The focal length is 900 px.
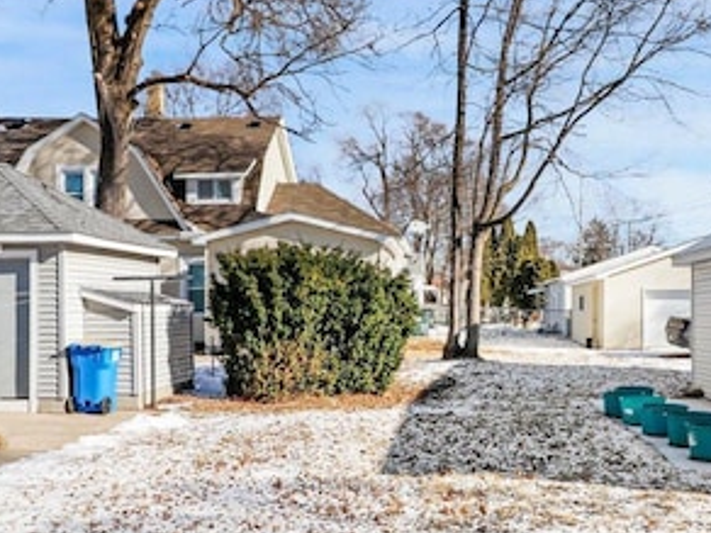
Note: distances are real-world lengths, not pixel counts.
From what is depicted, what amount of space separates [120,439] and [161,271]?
20.5 feet

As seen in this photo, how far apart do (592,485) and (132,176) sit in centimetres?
1935

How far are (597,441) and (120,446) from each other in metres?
5.65

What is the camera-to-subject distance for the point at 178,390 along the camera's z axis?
53.1ft

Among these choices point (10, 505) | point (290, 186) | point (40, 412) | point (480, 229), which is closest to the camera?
point (10, 505)

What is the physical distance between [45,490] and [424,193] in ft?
155

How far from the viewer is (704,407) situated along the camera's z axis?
14112mm

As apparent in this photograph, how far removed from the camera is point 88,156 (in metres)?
26.2

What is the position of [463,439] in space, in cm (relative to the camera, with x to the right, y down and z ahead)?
(136, 214, 1110)

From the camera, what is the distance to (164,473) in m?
9.20

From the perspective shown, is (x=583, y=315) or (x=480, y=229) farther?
(x=583, y=315)

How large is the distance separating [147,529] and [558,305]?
3409cm

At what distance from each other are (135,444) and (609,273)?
2080 cm

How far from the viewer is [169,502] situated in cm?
791

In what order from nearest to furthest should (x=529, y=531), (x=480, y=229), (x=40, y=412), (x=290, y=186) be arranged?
(x=529, y=531)
(x=40, y=412)
(x=480, y=229)
(x=290, y=186)

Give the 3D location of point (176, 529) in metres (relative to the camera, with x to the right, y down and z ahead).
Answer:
(-1.33, 1.98, 7.01)

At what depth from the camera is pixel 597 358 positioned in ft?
80.5

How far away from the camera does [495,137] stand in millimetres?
24889

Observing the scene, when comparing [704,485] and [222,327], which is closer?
[704,485]

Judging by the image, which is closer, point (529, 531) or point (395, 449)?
point (529, 531)

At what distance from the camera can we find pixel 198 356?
24474 mm

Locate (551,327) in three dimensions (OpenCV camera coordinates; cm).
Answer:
(910, 281, 4088)

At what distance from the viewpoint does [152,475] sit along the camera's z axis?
909 cm
